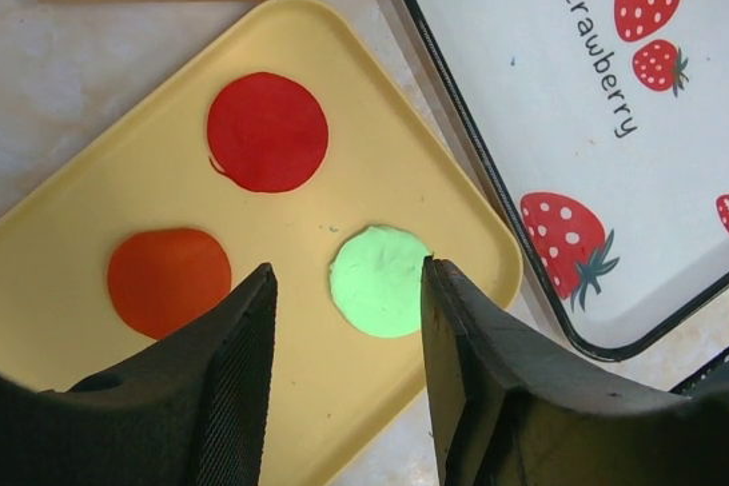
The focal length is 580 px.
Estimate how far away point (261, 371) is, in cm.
11.1
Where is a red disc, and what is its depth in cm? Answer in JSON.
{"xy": [266, 127], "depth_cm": 30.0}
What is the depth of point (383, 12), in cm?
31.7
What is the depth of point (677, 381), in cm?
39.9
